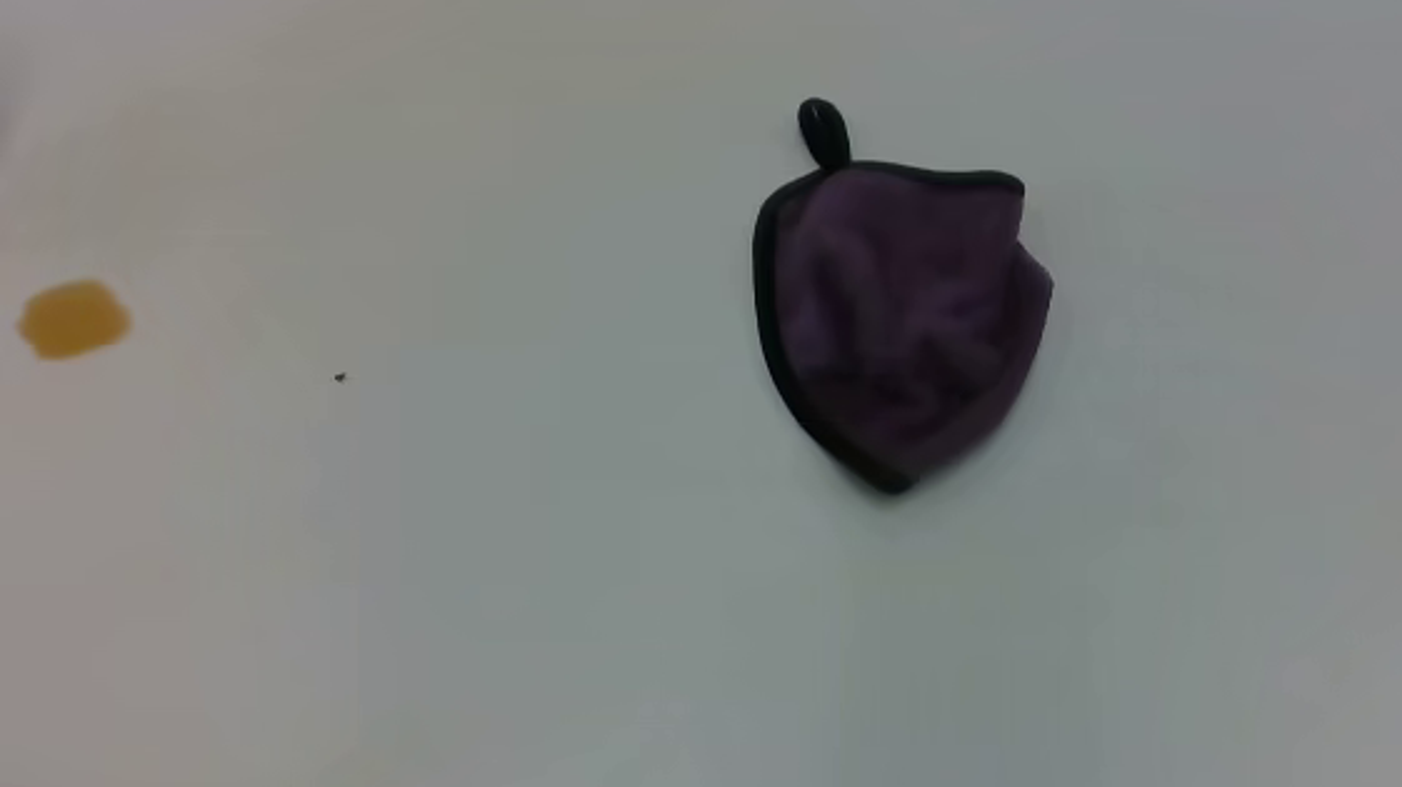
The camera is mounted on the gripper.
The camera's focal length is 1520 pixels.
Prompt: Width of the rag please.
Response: 4.9 inches

